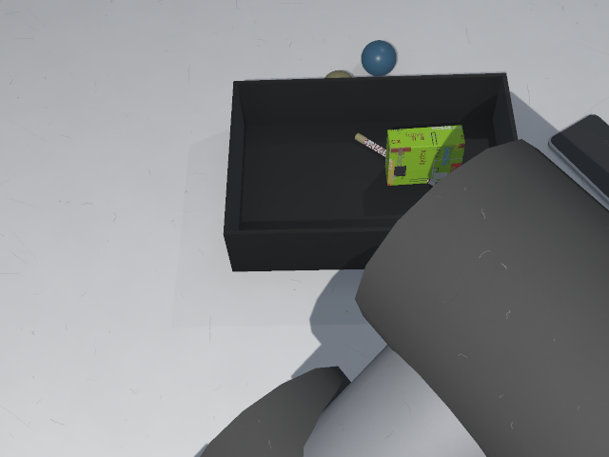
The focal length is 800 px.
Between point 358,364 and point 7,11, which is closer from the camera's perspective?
point 358,364

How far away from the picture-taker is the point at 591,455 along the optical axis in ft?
0.702

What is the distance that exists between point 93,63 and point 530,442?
35.50 inches

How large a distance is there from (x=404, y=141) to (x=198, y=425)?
1.163ft

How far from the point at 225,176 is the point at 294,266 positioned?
0.148 meters

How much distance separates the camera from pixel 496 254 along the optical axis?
0.235m

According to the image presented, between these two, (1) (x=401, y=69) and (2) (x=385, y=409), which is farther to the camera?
(1) (x=401, y=69)

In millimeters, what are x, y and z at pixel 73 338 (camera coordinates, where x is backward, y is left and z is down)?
(-817, 234, 112)

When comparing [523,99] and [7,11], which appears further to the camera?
[7,11]

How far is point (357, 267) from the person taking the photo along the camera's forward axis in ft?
2.756

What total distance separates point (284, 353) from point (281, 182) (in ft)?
0.676

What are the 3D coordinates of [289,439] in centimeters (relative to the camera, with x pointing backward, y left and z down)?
(-31.3, 0.6, 8.2)

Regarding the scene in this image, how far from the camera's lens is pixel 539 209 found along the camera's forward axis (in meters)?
0.240

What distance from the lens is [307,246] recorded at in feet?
2.639

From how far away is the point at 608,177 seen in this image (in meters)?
0.881

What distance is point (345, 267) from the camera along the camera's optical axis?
84.0 cm

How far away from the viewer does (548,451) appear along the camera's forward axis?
0.728 feet
